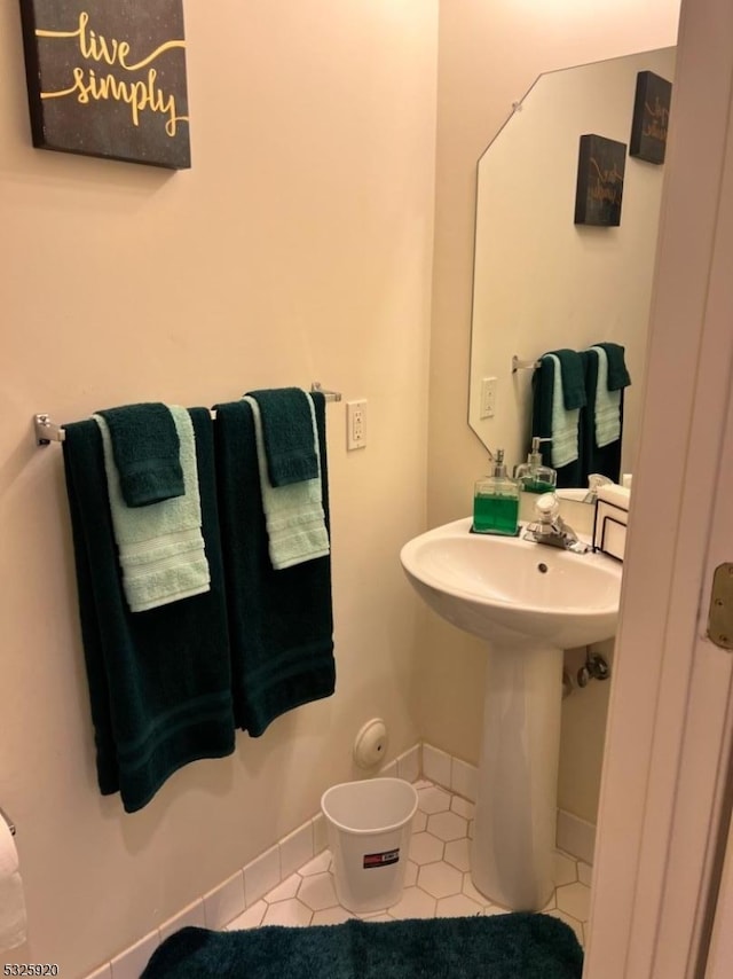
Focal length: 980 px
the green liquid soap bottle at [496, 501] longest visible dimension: 18 centimeters
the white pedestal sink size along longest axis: 75 centimeters
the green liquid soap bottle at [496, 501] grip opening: 10 centimeters
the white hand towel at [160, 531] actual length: 34 centimeters
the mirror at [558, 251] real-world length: 82 centimeters
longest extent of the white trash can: 28 centimeters
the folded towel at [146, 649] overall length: 65 centimeters
